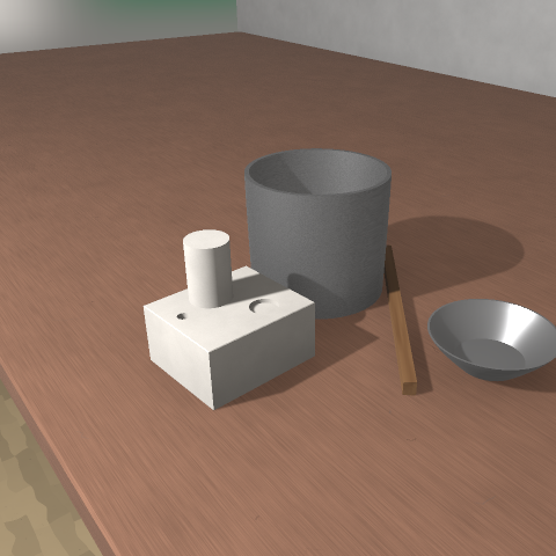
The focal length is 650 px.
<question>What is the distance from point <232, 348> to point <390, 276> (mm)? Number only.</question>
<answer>199</answer>
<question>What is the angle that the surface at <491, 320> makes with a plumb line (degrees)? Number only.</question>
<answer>42</answer>
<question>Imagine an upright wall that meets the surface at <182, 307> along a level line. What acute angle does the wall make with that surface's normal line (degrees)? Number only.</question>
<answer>1</answer>
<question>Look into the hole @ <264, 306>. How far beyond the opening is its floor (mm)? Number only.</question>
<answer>3</answer>
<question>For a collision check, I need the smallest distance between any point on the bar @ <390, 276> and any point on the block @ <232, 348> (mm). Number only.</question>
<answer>60</answer>
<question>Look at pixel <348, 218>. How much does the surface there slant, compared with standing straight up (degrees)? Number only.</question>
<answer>1</answer>
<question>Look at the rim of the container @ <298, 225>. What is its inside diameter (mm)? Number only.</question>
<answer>112</answer>
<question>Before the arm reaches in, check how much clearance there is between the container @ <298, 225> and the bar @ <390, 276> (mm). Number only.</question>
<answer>3</answer>
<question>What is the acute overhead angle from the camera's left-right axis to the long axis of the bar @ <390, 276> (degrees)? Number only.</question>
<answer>86</answer>
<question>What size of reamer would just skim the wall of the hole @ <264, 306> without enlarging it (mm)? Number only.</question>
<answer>21</answer>
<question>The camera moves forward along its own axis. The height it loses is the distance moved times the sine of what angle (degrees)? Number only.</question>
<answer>28</answer>
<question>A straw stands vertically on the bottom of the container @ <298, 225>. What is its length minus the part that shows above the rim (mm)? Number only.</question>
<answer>103</answer>
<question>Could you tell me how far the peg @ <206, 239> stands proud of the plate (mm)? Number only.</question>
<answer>46</answer>
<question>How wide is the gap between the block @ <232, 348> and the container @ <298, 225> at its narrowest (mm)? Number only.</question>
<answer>18</answer>
